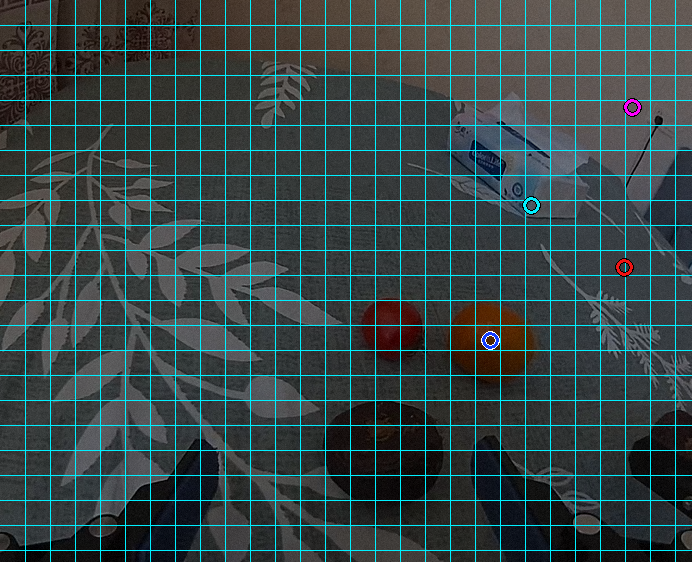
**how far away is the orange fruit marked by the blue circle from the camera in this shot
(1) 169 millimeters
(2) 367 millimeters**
1

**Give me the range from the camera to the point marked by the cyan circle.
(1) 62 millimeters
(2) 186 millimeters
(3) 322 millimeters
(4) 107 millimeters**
3

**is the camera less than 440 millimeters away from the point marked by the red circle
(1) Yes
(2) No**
1

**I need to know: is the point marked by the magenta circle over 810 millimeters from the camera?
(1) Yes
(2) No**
1

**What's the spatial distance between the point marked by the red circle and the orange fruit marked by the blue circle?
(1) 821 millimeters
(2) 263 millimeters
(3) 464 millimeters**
2

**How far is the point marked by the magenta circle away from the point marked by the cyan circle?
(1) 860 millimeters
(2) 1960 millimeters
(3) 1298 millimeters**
3

